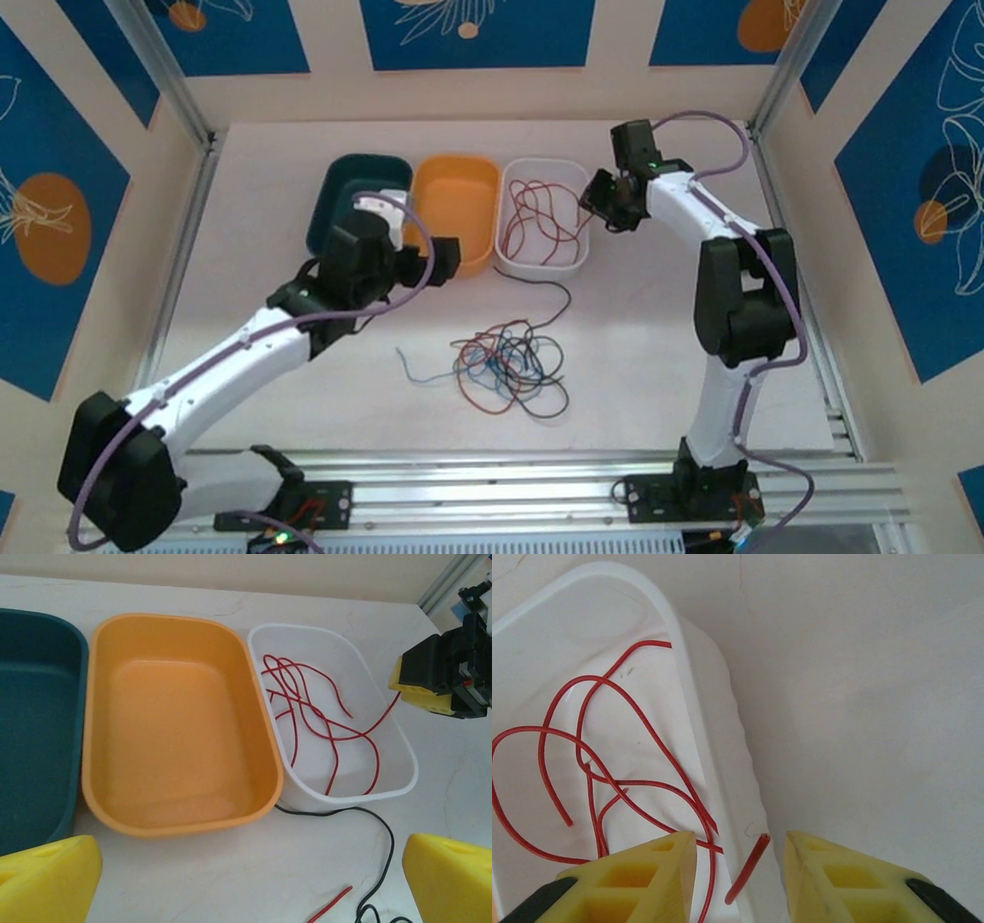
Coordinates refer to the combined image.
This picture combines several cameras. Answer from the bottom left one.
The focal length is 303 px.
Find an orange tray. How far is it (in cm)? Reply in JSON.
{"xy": [177, 723], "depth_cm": 34.3}
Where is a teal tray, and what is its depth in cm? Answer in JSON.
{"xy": [31, 708], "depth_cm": 30.4}
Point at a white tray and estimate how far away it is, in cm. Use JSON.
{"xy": [408, 761], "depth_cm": 33.3}
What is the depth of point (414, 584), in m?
0.660
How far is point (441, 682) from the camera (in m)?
0.287
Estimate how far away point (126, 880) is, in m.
0.251
